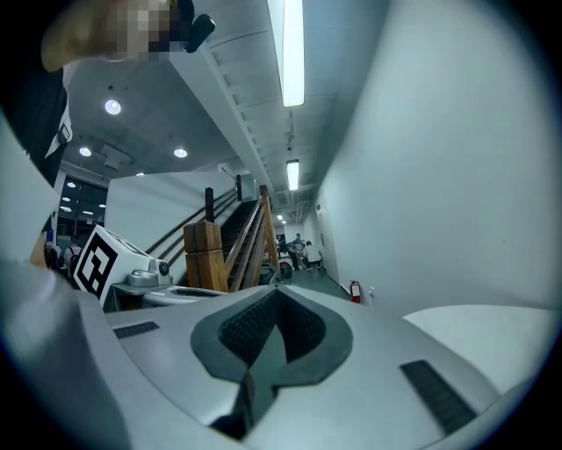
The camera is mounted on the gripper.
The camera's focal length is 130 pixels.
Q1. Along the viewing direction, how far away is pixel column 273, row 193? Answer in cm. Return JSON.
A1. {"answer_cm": 366.9}

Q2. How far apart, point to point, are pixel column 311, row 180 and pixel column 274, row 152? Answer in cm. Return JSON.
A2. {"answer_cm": 151.4}

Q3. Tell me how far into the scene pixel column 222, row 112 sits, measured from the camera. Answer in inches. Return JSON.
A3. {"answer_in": 41.2}

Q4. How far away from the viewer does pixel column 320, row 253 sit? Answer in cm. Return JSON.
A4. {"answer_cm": 387.8}

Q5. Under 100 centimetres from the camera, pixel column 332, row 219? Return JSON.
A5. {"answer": false}

